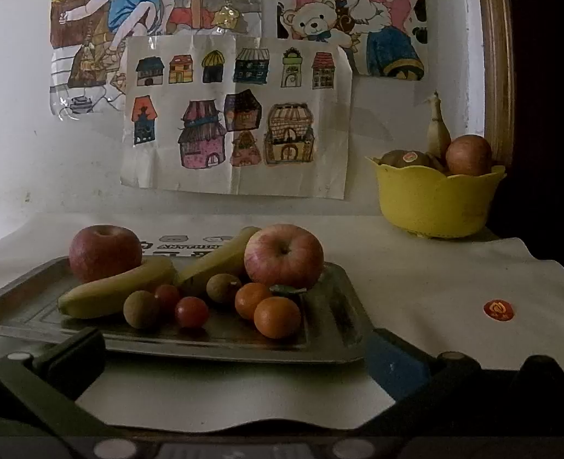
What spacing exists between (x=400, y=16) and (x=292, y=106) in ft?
0.833

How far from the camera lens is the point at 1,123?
0.589 meters

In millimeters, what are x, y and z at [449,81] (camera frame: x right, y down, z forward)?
(303, -257, 636)

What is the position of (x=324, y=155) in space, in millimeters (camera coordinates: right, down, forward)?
(71, -120, 652)

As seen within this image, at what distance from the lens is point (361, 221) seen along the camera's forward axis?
623 millimetres

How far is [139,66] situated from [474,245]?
1.888ft

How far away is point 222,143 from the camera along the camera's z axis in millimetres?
632

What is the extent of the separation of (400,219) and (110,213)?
0.466m

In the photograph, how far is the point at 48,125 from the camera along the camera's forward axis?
1.973ft

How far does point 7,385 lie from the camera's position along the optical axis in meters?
0.065

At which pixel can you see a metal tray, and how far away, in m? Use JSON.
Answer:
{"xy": [23, 309], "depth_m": 0.287}

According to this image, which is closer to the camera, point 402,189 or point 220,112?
point 402,189

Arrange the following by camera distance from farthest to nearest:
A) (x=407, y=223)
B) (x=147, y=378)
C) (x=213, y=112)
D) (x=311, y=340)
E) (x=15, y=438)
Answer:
(x=213, y=112) > (x=407, y=223) > (x=311, y=340) > (x=147, y=378) > (x=15, y=438)

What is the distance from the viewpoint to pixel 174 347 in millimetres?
249

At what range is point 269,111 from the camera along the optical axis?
0.626 m

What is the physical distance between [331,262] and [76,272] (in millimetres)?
250

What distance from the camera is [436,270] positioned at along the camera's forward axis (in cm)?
42.8

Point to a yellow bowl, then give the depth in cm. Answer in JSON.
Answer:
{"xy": [434, 202], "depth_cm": 49.4}

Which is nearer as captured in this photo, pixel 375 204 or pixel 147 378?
pixel 147 378
